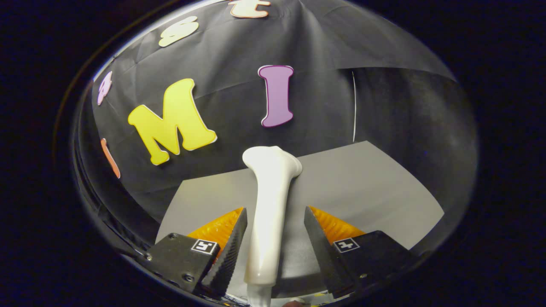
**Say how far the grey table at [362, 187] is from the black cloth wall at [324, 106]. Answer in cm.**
I'd say 47.2 cm.

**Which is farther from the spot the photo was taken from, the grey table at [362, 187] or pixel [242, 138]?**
Farther: pixel [242, 138]

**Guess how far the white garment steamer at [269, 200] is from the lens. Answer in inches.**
About 5.9 in from the camera.

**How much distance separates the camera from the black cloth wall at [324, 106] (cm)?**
The black cloth wall at [324, 106] sits about 54.7 cm away.

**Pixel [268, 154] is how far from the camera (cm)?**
Roughly 22.5 cm.

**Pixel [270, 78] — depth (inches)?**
Approximately 18.0 in.

